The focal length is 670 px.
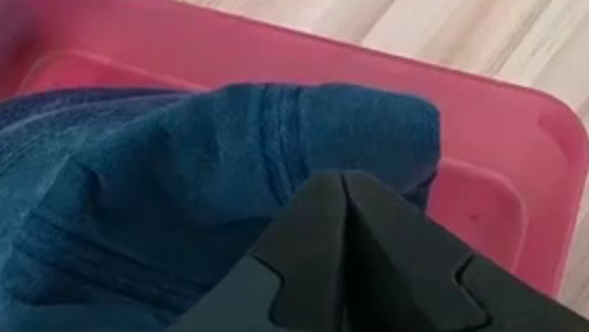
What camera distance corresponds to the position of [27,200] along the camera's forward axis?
0.666ft

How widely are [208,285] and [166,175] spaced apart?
4.0 cm

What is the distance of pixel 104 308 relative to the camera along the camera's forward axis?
0.20 metres

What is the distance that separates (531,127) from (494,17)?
8.8 centimetres

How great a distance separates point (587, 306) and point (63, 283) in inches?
7.13

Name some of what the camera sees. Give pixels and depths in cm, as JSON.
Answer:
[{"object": "blue denim hat", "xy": [123, 208], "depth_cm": 20.1}, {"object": "pink bin", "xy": [517, 158], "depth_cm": 24.8}]

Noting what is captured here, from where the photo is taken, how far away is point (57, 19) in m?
0.29

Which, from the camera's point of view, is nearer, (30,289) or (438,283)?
(438,283)

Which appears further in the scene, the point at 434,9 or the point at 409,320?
the point at 434,9

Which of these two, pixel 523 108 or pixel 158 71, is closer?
pixel 523 108

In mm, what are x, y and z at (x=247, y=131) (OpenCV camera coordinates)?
(-13, -10, 189)

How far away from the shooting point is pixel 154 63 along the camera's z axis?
298 mm

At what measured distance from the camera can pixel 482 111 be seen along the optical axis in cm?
22.9

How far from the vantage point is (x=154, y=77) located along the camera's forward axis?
0.31 m

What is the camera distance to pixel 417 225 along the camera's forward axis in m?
0.09

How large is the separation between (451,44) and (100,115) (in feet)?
0.50

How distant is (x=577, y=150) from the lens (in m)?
0.20

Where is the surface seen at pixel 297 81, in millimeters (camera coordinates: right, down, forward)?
(1, -33, 257)
